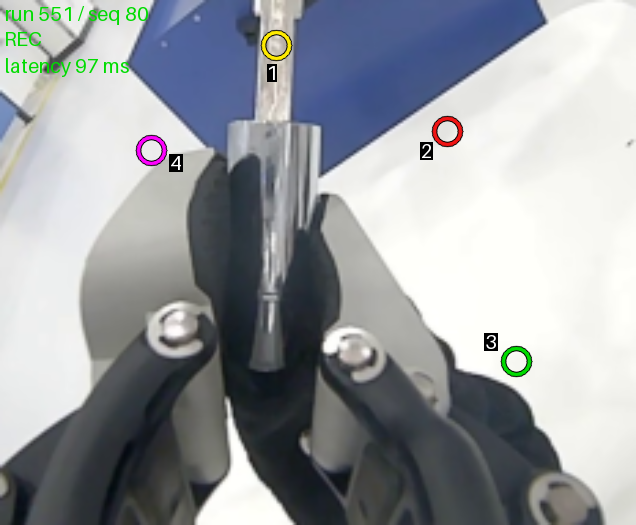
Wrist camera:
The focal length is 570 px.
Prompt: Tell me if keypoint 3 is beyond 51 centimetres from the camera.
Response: no

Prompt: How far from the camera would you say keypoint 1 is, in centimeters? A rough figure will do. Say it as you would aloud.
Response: twelve centimetres

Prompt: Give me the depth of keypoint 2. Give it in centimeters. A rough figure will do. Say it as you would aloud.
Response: fifty-seven centimetres

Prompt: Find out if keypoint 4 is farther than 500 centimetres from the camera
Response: no

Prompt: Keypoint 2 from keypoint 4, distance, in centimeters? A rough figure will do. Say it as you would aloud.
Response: two hundred forty-six centimetres

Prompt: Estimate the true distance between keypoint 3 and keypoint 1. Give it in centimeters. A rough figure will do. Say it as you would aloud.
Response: thirty-two centimetres

